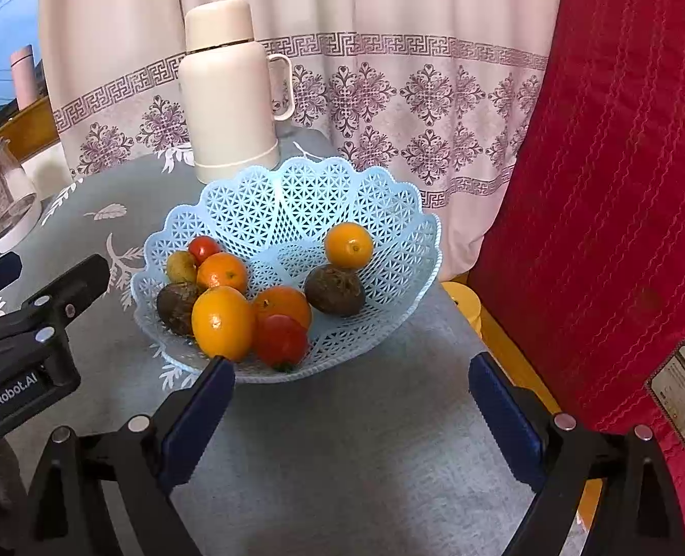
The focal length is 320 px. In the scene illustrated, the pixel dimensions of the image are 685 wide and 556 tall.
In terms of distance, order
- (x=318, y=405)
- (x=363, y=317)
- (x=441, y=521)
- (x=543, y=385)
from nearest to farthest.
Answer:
(x=441, y=521)
(x=318, y=405)
(x=363, y=317)
(x=543, y=385)

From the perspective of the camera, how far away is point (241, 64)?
0.294 m

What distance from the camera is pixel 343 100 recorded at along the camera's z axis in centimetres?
54.4

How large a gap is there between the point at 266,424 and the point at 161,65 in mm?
621

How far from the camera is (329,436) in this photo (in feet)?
0.508

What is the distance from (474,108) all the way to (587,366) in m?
0.804

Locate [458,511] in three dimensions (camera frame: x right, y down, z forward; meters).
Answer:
(0.056, 0.116, 0.116)

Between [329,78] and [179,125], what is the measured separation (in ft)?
1.028

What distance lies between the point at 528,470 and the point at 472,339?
0.474 feet

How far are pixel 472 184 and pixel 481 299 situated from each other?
483 mm

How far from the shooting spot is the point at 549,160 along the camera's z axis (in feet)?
2.442

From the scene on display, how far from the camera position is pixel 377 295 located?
21.9 centimetres

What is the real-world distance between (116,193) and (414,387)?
0.486m

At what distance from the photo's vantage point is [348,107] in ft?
1.808

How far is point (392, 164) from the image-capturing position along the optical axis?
76.3cm

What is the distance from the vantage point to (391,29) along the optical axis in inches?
20.78

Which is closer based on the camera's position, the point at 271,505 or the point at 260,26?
the point at 271,505

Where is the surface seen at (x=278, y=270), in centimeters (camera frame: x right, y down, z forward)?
(-5.2, -0.6, 25.4)

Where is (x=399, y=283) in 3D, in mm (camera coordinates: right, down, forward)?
(38, 4, 208)

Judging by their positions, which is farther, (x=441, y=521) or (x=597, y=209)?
(x=597, y=209)

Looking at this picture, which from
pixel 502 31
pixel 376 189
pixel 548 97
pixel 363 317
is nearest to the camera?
pixel 363 317

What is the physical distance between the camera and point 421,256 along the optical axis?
0.650 ft

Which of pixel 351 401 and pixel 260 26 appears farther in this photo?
pixel 260 26
